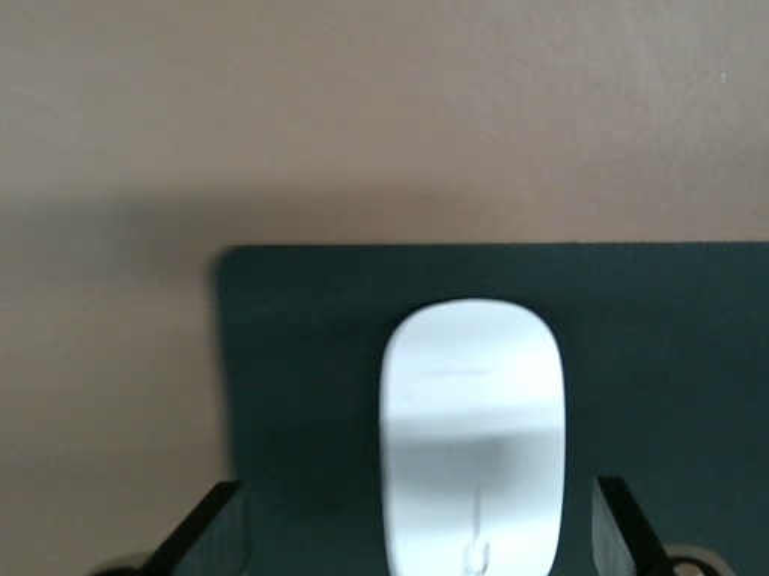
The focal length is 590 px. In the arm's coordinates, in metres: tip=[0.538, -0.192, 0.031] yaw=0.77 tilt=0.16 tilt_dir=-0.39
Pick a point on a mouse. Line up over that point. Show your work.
Mouse: pixel (471, 429)
Where the gripper would land: (423, 449)
Gap right in the image: about 0.015 m
Gap up in the image: about 0.006 m
Image right, in the arm's axes = (cos(yaw), sin(yaw)) = (cos(0.77), sin(0.77)) = (0.718, 0.696)
Image up, in the arm's axes = (-sin(yaw), cos(yaw)) = (-0.696, 0.718)
Move = gap right * image right + gap up * image up = 0.015 * (0.718, 0.696) + 0.006 * (-0.696, 0.718) = (0.007, 0.015) m
Goal = tip + move = (0.538, -0.192) + (0.007, 0.015) = (0.545, -0.177) m
Length of the move = sqrt(0.007^2 + 0.015^2) = 0.017 m
Already lined up (within 0.02 m)? 0.017 < 0.02, so yes
